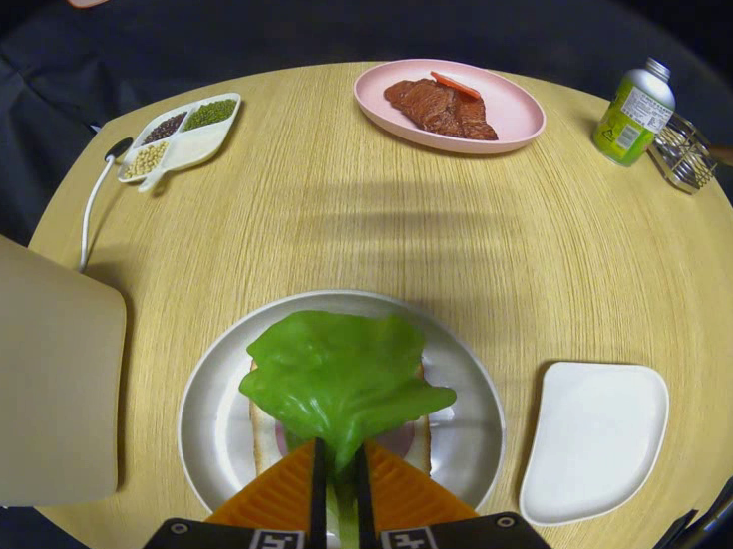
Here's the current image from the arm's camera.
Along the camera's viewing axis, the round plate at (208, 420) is 184 millimeters out.
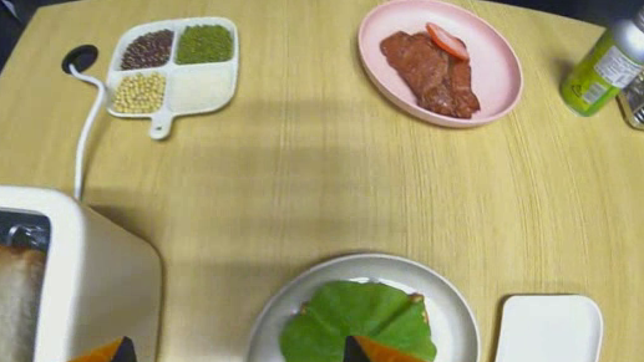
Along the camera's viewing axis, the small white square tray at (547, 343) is 344 millimeters out.
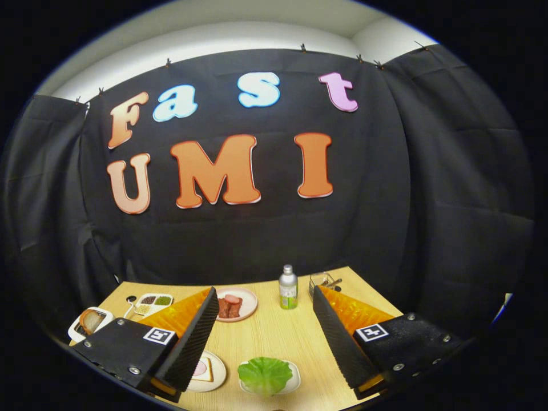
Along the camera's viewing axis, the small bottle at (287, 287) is 547 millimeters out.
